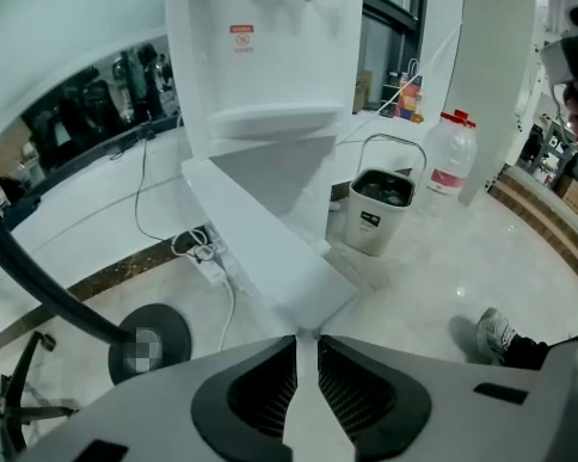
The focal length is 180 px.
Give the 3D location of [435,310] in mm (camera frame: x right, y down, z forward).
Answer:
(447, 241, 416)

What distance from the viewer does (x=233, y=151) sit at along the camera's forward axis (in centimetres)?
26.2

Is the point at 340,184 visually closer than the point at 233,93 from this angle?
No

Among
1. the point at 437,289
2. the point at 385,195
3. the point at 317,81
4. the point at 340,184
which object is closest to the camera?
the point at 317,81

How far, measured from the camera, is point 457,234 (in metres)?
0.651

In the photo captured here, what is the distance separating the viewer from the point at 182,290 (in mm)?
522

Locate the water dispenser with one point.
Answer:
(268, 57)

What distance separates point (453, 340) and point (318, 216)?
55.3cm

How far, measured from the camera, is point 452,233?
2.157 ft

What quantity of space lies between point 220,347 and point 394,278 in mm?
561

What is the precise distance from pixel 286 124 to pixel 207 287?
1.650 feet

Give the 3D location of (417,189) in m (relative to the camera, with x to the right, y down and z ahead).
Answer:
(0.614, -0.215, 0.741)

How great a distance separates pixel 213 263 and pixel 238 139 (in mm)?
437

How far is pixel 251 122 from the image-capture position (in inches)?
9.19

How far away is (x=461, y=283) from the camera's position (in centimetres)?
46.7

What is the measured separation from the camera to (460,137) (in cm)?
50.4

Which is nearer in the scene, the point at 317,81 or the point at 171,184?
the point at 317,81

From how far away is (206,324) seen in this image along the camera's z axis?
1.456 feet
